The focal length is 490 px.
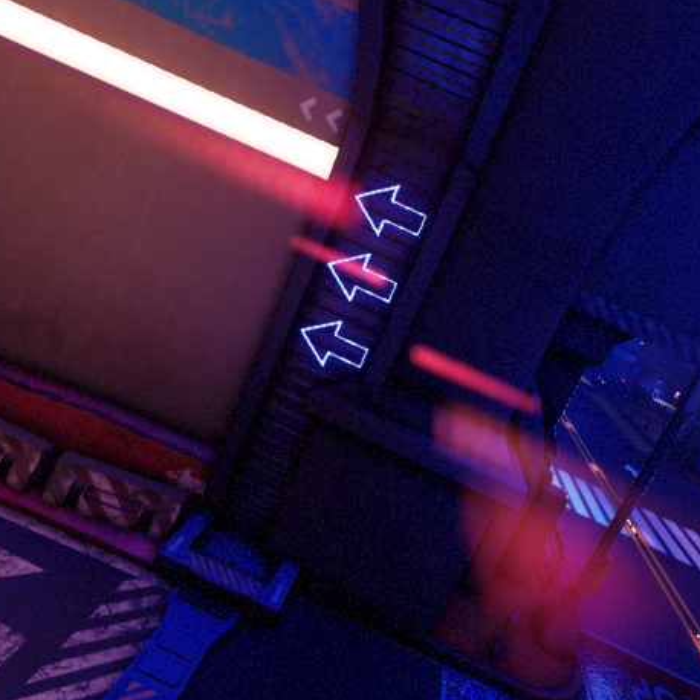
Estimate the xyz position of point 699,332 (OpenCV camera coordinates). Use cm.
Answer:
(810, -42, 1055)

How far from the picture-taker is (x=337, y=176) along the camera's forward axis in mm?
8924

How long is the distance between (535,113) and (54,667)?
1100 centimetres

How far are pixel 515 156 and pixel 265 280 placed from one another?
5.57m

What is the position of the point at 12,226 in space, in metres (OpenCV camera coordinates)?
(-6.97, -2.64, 10.83)

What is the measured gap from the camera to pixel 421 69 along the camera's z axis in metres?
7.44

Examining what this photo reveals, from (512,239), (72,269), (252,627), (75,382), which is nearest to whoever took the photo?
(512,239)

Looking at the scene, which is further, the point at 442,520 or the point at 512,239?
the point at 442,520

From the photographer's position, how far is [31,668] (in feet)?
25.4

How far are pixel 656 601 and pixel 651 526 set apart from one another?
6373mm

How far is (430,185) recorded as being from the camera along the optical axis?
8.79 m

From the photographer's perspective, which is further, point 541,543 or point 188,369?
point 541,543

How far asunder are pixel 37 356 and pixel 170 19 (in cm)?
763

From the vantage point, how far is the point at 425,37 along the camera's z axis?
6.90m

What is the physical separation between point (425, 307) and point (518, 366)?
213 cm

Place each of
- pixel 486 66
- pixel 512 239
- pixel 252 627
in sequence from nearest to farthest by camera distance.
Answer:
pixel 486 66, pixel 512 239, pixel 252 627

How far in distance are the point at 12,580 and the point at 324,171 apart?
8.95 meters

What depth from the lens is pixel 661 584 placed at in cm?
1645

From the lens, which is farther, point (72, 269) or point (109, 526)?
point (72, 269)

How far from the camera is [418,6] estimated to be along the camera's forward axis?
6512 mm

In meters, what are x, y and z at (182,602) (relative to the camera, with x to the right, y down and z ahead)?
(-2.87, 4.39, 9.35)

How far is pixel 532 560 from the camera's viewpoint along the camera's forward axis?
13001 mm

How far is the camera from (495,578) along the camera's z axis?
1310 centimetres
